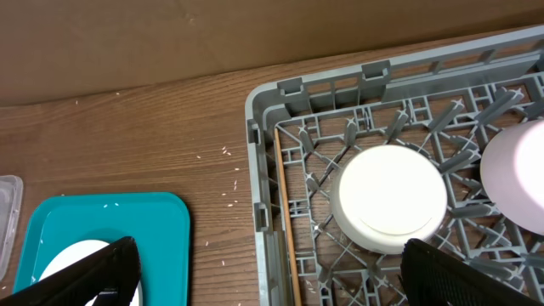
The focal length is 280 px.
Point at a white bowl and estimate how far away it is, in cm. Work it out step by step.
Position in the image: (388, 192)
Edge pixels: (338, 224), (438, 172)
Size in the image = sqrt((438 - 338)**2 + (224 - 172)**2) = 113 px
True size ~ 10.8 cm
Distance = focal length * true size / size in the image = 280 * 10.8 / 113 = 26.8 cm
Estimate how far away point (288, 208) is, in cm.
37.3
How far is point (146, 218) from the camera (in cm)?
42.6
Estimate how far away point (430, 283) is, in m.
0.079
